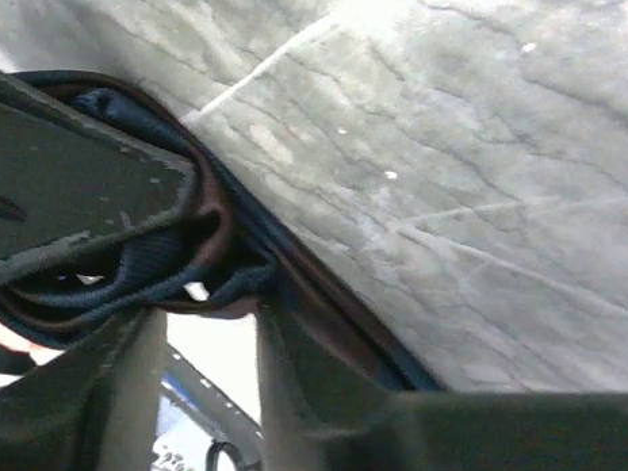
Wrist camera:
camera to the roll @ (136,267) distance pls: 12.0 centimetres
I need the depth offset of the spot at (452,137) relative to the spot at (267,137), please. -2.7 centimetres
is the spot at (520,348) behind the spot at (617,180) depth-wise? yes
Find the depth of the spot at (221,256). 12.8 centimetres
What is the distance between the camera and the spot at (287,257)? 13.2 centimetres
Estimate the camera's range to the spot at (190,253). 12.6 centimetres
